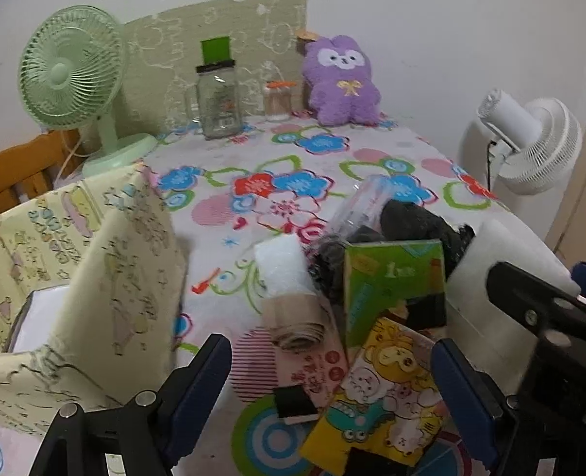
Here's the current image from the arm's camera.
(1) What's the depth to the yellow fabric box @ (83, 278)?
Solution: That's 9.9 cm.
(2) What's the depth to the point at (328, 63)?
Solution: That's 49.8 cm.
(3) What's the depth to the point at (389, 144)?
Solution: That's 43.5 cm.
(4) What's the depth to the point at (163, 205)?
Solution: That's 20.4 cm.
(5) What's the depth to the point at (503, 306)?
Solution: That's 9.8 cm.
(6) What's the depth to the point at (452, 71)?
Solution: That's 60.4 cm.
